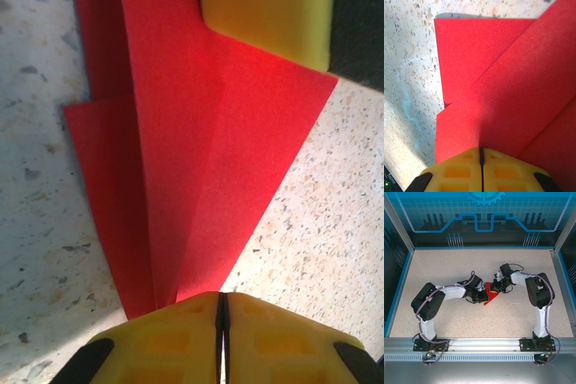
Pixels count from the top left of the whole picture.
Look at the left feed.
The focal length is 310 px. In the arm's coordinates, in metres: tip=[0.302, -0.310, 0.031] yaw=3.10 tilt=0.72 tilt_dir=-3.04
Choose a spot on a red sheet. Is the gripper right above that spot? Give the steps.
Red sheet: at (203, 160)
Where the gripper would land: (192, 280)
Error right in the image ≈ 0.006 m
Error up in the image ≈ 0.040 m
Image right, in the arm's axes = (cos(yaw), sin(yaw)) = (cos(3.10), sin(3.10)) = (-0.999, 0.042)
Image up, in the arm's axes = (-sin(yaw), cos(yaw)) = (-0.042, -0.999)
Move = error right * image right + error up * image up = 0.006 * (-0.999, 0.042) + 0.040 * (-0.042, -0.999) = (-0.008, -0.040) m
New position = tip + move = (0.302, -0.310) + (-0.008, -0.040) = (0.294, -0.350) m
Length of the move = sqrt((-0.008)^2 + (-0.040)^2) = 0.041 m
Lined up (within 0.02 m)? 0.041 >= 0.02, so no
